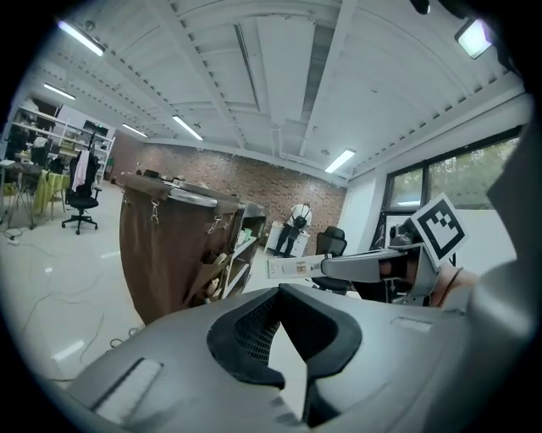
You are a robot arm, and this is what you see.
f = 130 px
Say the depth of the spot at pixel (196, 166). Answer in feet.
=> 11.6 feet
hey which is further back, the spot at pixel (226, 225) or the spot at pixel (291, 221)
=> the spot at pixel (291, 221)
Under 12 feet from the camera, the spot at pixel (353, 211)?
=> yes
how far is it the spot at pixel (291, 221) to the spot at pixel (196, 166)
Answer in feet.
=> 11.2 feet
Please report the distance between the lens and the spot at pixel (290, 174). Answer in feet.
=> 11.4 feet
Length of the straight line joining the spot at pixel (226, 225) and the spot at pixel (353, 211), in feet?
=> 10.7 feet
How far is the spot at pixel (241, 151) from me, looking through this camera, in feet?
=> 11.5 feet
